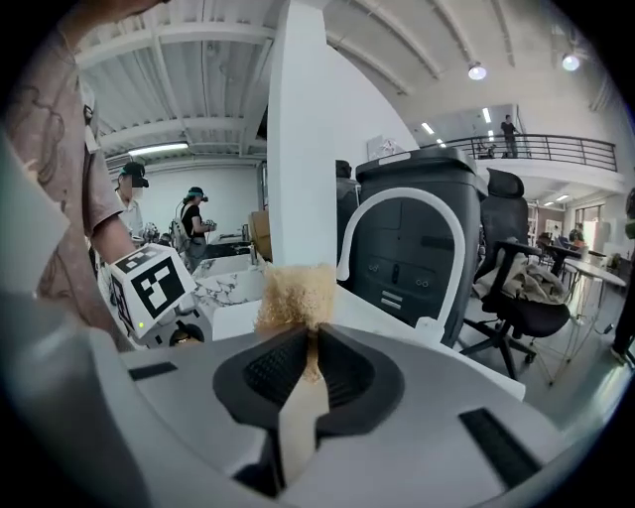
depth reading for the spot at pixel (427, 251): 19 inches.
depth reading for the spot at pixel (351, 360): 3 inches.
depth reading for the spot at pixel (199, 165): 103 inches.
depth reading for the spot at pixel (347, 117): 66 inches.
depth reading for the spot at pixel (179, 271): 6 inches.
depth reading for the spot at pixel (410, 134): 95 inches.
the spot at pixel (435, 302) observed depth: 18 inches.
